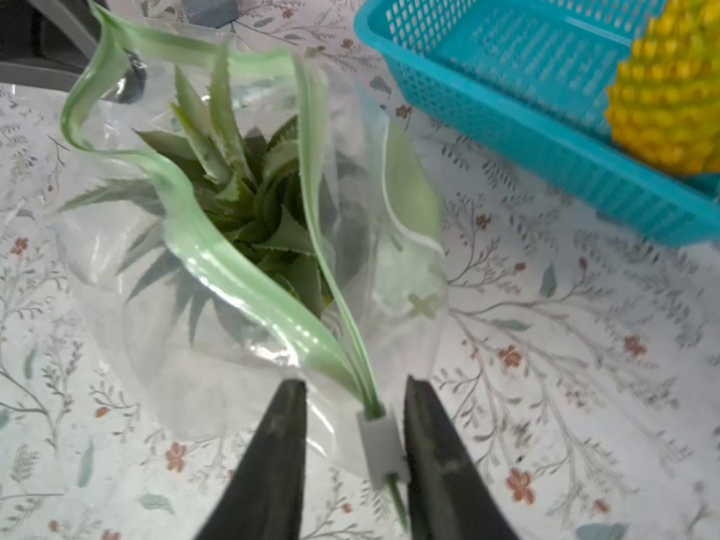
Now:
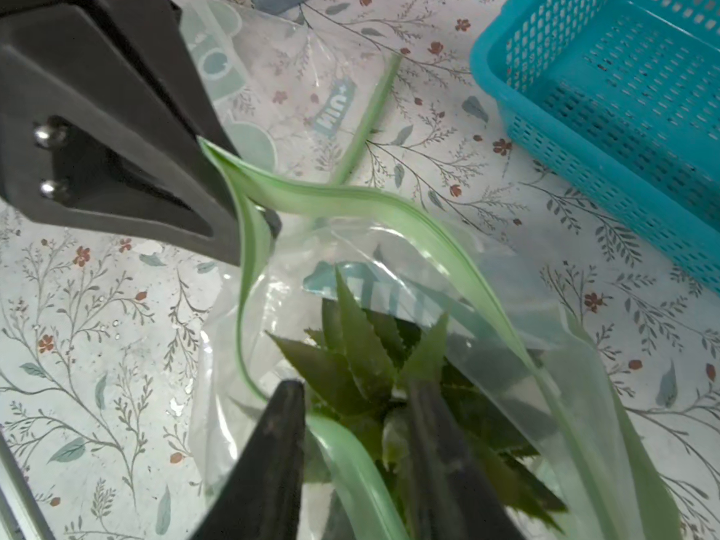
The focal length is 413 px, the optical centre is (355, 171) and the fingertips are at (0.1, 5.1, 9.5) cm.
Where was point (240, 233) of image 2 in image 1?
[97, 48]
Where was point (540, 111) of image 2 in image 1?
[421, 59]
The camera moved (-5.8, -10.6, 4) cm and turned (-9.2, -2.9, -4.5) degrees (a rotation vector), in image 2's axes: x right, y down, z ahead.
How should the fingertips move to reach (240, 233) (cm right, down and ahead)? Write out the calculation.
Same point in image 1: (97, 48)
Lens distortion: small
With the camera's turn undone = (97, 48) rotated by (9.2, 2.9, 4.5) degrees = (123, -44)
Disparity in y = -44 − 233 = -277 px
Pixels from centre = -44 − 171 = -215 px
Depth = (focal length × move down − pixels from centre × move ahead) ÷ disparity = (413 × (-10.6) − (-215) × 4) ÷ (-277) = (-4377.8 − (-860)) ÷ (-277) = -3517.8 ÷ (-277) = 12.7 cm
Right of the camera = (x − centre x) × depth ÷ focal length = (240 − 355) × 12.7 ÷ 413 = -3.5 cm
Down from the camera = (y − centre y) × depth ÷ focal length = (233 − 171) × 12.7 ÷ 413 = 1.9 cm
From the fingertips = (right, down, depth) − fingertips = (-3.5, 1.9, 12.7) − (0.1, 5.1, 9.5) = (-3.6, -3.2, 3.2) cm
Would closing now pinch that exact spot? no
